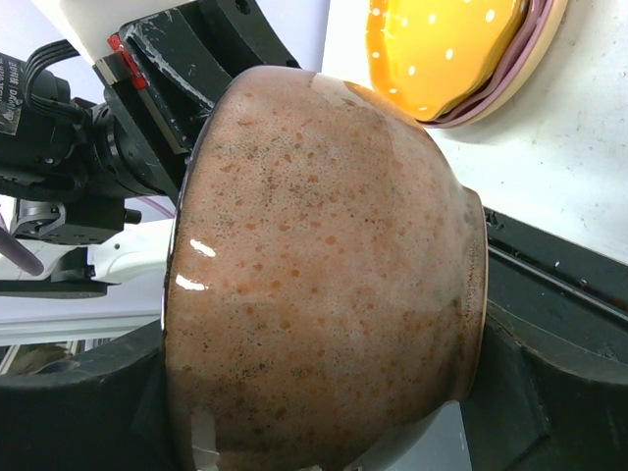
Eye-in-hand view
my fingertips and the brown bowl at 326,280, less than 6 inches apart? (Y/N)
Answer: Y.
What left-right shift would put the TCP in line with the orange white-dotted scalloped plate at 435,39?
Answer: It comes to 7 centimeters right.
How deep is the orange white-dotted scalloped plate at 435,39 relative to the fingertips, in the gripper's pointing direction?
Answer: Approximately 26 centimeters.
